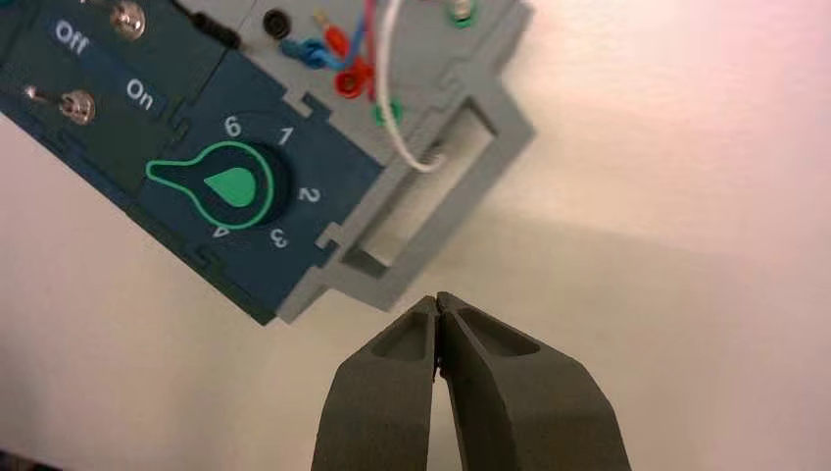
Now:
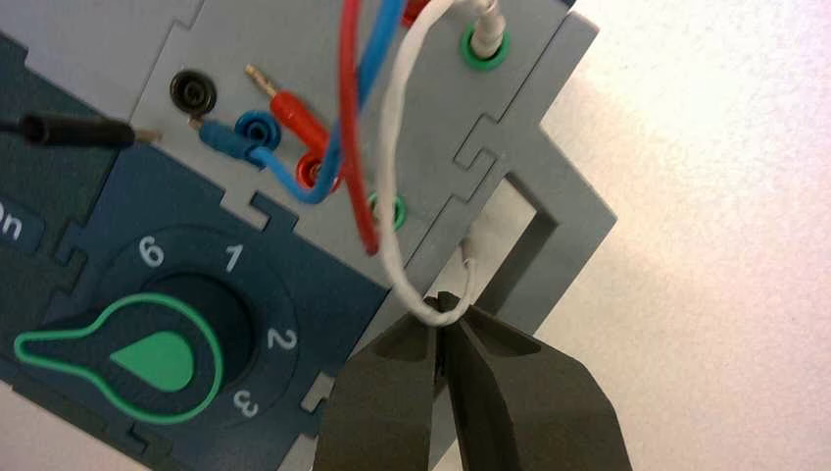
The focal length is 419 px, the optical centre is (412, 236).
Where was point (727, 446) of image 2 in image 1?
[531, 146]
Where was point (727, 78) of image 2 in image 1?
out of view
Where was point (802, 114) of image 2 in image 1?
out of view
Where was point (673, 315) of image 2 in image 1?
hidden
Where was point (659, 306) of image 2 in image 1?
hidden
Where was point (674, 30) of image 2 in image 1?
out of view
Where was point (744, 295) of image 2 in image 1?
hidden
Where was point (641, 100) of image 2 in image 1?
out of view
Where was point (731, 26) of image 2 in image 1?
out of view
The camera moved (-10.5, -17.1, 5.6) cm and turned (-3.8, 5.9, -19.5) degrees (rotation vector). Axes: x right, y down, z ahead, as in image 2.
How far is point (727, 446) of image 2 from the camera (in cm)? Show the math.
In image 1: (531, 146)
Lens distortion: small
Without the rotation = (531, 146) rotated by (3.8, -5.9, 19.5) degrees = (515, 157)
Shift in y = 157 - 446 = -289 px
Pixels from centre = 157 - 236 = -79 px
Depth = (focal length × move down - pixels from centre × move ahead) / shift = (419 × (-17.1) - (-79) × 5.6) / (-289) = (-7164.9 - (-442.4)) / (-289) = -6722.5 / (-289) = 23.3 cm
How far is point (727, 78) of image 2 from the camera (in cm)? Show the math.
In image 1: out of view, so can't triangulate
Estimated depth ≈ 19.7 cm
